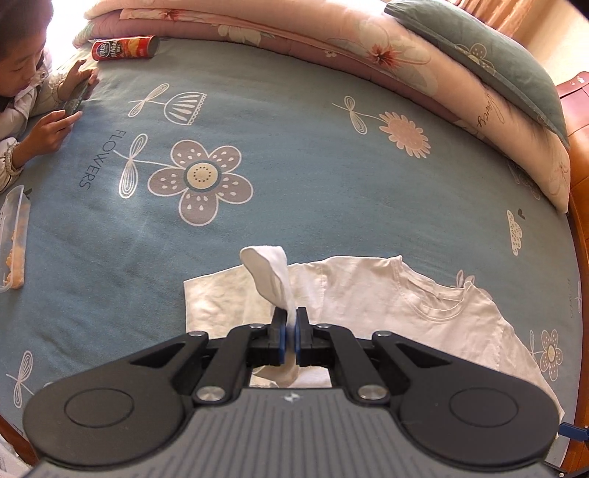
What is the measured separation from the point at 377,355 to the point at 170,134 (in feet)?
1.67

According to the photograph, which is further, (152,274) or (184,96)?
(184,96)

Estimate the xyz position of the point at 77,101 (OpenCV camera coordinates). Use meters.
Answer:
(-0.431, -0.296, 0.366)

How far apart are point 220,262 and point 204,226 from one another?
0.06 metres

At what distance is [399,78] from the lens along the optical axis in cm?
58.9

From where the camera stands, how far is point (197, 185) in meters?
0.42

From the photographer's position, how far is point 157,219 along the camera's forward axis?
15.27 inches

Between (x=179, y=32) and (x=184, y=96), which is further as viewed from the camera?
(x=179, y=32)

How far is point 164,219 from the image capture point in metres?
0.39

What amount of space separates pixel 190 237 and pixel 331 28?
594 mm

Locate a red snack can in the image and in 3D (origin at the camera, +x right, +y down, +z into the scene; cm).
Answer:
[124, 48], at (-44.6, -53.7, 48.3)

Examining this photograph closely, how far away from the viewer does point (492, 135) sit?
0.59 m

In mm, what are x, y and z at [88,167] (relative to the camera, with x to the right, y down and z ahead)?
(-377, -149, 390)

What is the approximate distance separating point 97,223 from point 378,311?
1.545 ft

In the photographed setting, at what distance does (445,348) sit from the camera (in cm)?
39.8

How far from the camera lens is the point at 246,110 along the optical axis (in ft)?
1.65

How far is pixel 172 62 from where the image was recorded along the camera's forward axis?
21.13 inches

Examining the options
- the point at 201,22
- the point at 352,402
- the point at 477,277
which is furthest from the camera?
the point at 201,22
